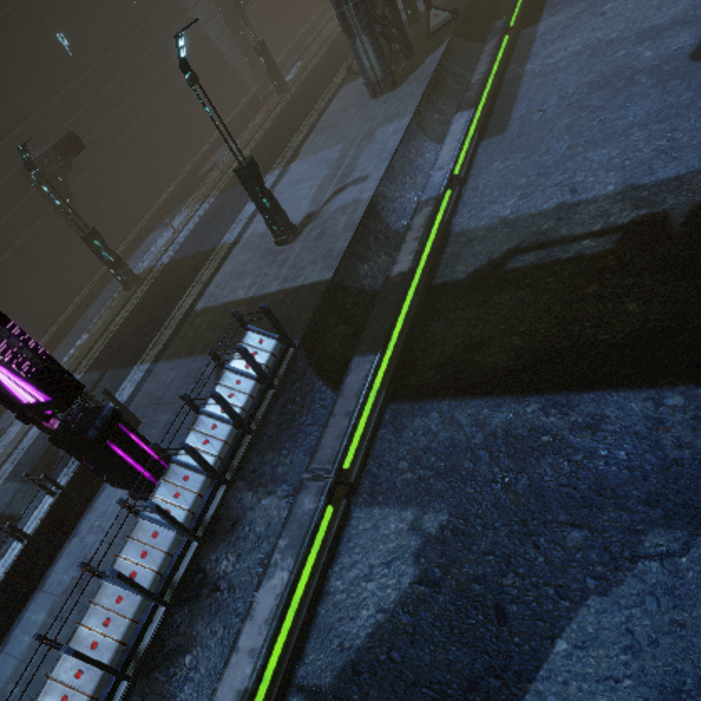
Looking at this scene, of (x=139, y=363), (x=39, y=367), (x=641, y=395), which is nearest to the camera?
(x=39, y=367)

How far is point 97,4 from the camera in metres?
26.3

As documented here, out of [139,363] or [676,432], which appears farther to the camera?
[139,363]

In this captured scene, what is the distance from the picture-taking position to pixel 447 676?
6744mm

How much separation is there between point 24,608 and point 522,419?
10.3 m

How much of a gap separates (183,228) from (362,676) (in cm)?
1936

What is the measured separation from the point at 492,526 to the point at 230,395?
5661 mm

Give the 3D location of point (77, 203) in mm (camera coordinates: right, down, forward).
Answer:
(-12149, -6434, 23619)

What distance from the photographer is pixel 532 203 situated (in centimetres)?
1386

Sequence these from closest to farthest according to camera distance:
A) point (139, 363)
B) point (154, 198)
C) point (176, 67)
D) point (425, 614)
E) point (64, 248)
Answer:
point (425, 614) → point (139, 363) → point (64, 248) → point (154, 198) → point (176, 67)

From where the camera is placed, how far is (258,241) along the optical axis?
57.1 ft

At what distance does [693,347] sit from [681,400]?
108 cm

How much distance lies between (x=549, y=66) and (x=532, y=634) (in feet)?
58.6

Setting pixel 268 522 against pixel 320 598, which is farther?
pixel 268 522

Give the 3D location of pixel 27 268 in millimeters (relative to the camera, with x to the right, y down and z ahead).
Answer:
(-13357, -3340, 21422)

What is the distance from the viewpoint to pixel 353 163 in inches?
715

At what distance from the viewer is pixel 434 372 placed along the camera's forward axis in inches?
437

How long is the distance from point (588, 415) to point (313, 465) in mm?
4587

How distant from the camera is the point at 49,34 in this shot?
78.3 ft

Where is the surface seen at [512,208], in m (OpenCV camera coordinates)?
(3.86, -3.34, 14.11)

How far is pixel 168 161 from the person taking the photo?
94.5ft

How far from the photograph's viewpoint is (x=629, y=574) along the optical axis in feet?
22.5

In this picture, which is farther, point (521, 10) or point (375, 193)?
point (521, 10)
